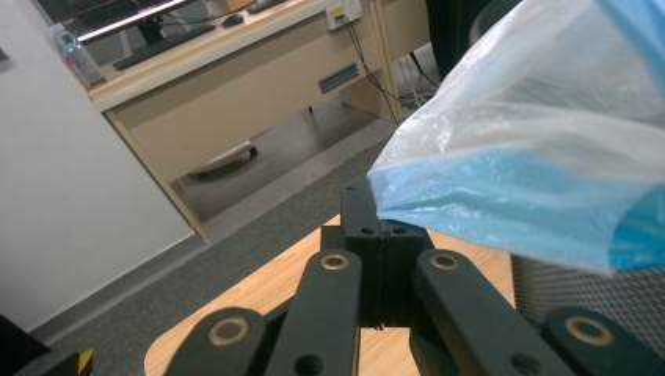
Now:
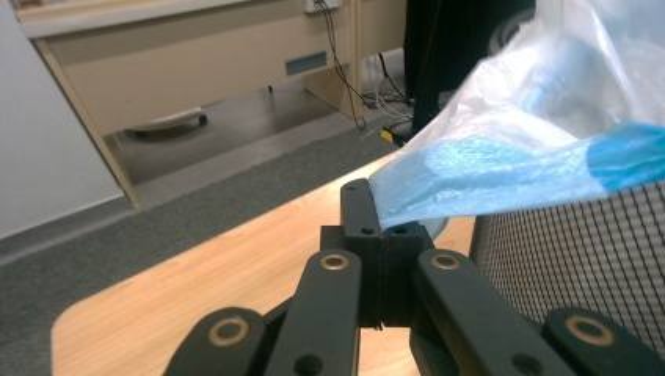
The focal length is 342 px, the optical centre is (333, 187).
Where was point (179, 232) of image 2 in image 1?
[247, 260]
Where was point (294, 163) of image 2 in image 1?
[343, 177]
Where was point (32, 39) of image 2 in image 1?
[103, 112]
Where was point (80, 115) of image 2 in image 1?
[149, 168]
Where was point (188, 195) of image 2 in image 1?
[251, 223]
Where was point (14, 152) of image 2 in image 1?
[104, 210]
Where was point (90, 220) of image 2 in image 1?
[170, 260]
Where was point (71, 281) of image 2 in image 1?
[163, 317]
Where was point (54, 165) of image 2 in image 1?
[134, 216]
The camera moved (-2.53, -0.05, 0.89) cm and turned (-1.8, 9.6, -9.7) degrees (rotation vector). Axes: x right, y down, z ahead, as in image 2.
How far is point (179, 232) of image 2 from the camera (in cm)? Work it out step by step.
In image 1: (247, 260)
Lens distortion: small
With the camera's turn undone = (247, 260) rotated by (1.8, -9.6, 9.7) degrees = (173, 232)
Disparity in x = 173 - 179 = -6 px, too small to triangulate
Depth ≈ 126.8 cm
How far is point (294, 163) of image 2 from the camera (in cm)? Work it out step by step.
In image 1: (343, 177)
Lens distortion: small
With the camera's turn undone = (343, 177) rotated by (1.8, -9.6, 9.7) degrees = (288, 163)
Disparity in x = 288 - 294 = -6 px, too small to triangulate
Depth ≈ 157.1 cm
